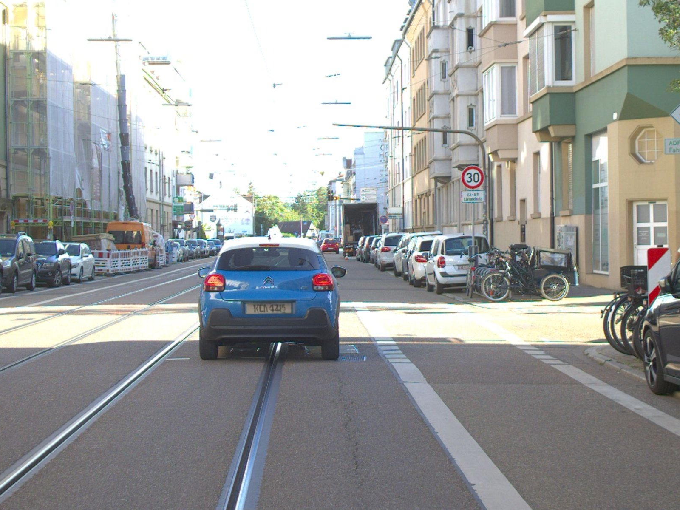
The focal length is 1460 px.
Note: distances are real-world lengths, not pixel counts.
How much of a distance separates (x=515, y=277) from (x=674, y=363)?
18394 mm

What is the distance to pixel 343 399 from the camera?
13.6 meters

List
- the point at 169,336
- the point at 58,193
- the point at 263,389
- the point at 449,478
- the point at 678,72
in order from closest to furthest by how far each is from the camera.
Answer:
1. the point at 449,478
2. the point at 263,389
3. the point at 169,336
4. the point at 678,72
5. the point at 58,193

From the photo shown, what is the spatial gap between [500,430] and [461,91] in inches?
2467

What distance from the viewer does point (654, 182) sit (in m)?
33.6

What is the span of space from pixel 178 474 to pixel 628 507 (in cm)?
285

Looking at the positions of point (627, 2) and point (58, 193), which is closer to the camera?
point (627, 2)

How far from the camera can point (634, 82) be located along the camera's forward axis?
33537mm

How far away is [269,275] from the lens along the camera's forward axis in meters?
16.7

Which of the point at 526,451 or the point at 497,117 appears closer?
the point at 526,451

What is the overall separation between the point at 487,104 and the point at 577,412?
163 feet

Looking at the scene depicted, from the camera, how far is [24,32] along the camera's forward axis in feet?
202

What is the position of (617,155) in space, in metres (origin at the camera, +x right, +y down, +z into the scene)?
(6.97, -2.48, 36.71)

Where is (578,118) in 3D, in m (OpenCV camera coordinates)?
(6.42, -3.65, 39.32)

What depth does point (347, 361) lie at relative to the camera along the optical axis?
1701 centimetres

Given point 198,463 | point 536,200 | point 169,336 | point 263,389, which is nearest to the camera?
point 198,463

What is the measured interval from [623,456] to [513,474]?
1.28 metres

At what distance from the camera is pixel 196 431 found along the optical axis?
11.3 m

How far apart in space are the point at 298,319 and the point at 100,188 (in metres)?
57.3

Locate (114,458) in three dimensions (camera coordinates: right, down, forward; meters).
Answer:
(-1.56, 1.40, 10.08)

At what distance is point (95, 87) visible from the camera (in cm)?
7665

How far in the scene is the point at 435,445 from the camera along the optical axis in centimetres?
1072

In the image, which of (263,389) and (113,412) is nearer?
(113,412)
